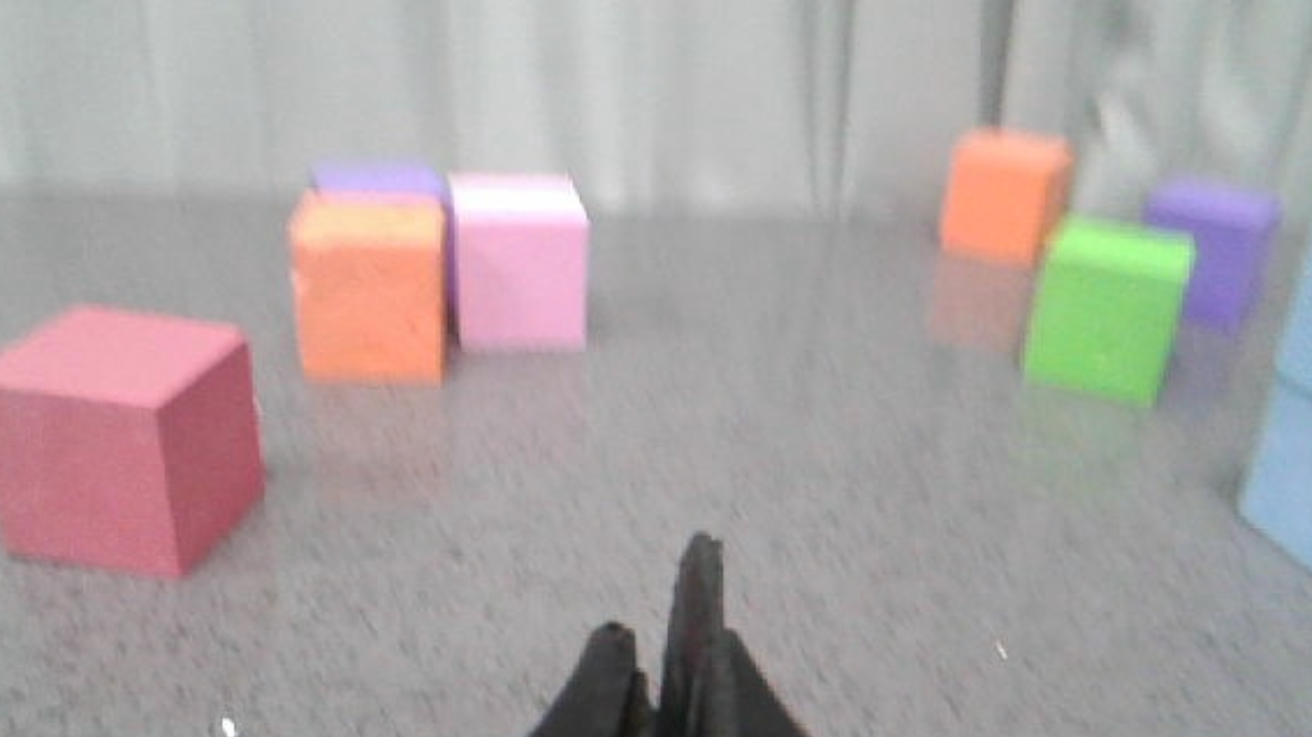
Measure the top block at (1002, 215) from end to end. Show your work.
Physical size ≈ 8.5 cm
Opposite edges: (994, 261), (1018, 133)
Apparent size = √((1018 - 994)² + (261 - 133)²) = 130 px
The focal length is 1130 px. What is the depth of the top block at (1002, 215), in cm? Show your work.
Depth = focal length · physical size / apparent size = 1130 · 8.5 / 130 = 73.9 cm
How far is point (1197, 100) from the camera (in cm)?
79.7
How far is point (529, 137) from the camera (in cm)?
74.9
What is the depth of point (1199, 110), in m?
0.806
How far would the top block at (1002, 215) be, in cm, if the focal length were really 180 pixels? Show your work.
Depth = focal length · physical size / apparent size = 180 · 8.5 / 130 = 11.8 cm
